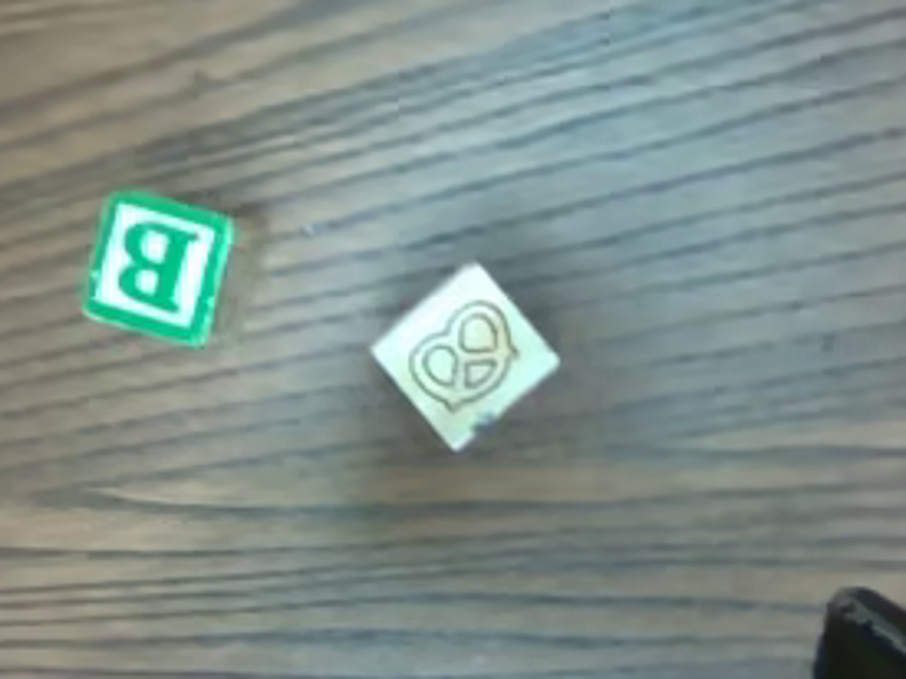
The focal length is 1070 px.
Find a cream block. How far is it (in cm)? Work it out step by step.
Pixel: (466, 354)
Opposite edges: (419, 301), (510, 409)
Size in pixels = √((510 − 419)² + (409 − 301)²) = 141 px
Physical size ≈ 3.0 cm
Depth = focal length × physical size / size in pixels = 1070 × 3.0 / 141 = 22.8 cm
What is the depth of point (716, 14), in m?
0.254
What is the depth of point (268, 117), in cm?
26.7
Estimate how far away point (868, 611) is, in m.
0.086
